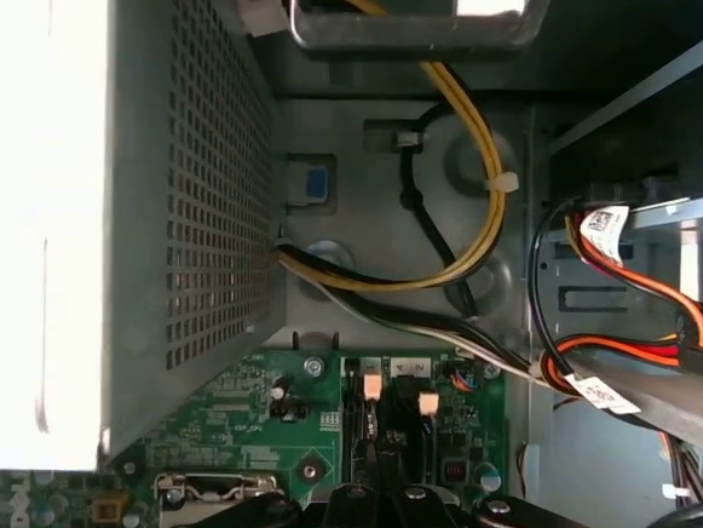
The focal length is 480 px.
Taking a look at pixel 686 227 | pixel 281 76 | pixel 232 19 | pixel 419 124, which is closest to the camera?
pixel 232 19

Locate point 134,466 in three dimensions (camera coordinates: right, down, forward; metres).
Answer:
(-0.090, 0.084, 0.196)

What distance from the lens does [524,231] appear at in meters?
0.21

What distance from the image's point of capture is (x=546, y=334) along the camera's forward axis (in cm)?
13.9

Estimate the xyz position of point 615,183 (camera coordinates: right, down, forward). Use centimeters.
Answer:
(7.6, -2.3, 13.9)

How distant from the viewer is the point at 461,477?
0.19 metres

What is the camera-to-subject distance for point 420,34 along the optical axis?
61 mm

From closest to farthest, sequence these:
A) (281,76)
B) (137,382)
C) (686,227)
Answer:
(137,382), (686,227), (281,76)

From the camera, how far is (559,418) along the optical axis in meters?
0.21

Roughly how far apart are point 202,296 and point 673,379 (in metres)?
0.12

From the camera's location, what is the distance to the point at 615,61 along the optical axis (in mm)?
160

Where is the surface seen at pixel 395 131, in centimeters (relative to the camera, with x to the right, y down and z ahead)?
(1.9, -5.7, 20.9)

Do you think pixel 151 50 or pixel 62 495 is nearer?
pixel 151 50

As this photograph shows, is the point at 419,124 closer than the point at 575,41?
No

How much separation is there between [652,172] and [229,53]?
4.54 inches

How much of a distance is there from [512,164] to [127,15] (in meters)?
0.18

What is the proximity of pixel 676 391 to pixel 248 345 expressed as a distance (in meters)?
0.11

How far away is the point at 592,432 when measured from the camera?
0.690ft

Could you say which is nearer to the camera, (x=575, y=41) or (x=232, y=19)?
(x=232, y=19)

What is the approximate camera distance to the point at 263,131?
0.16 metres

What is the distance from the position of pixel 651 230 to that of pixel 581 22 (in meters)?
0.06

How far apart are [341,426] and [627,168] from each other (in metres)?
0.14

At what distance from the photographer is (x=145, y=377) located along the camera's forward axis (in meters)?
0.07
